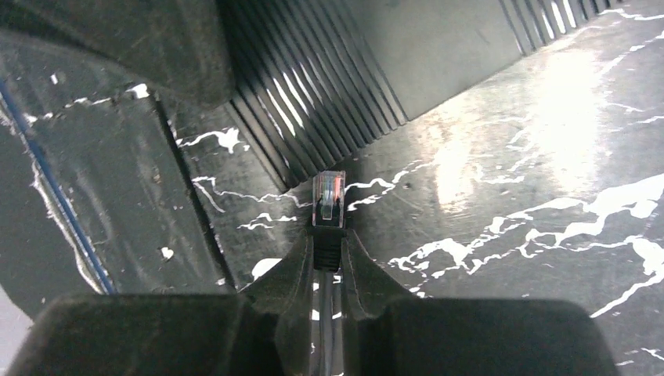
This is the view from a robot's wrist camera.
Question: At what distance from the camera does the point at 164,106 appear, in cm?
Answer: 14.2 cm

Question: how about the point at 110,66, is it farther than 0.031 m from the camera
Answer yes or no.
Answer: Yes

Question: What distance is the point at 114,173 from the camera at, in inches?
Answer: 6.2 in

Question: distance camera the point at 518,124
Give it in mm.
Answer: 133 mm

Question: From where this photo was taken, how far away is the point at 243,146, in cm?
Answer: 14.5 cm

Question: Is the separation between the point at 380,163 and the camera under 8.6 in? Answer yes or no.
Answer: Yes

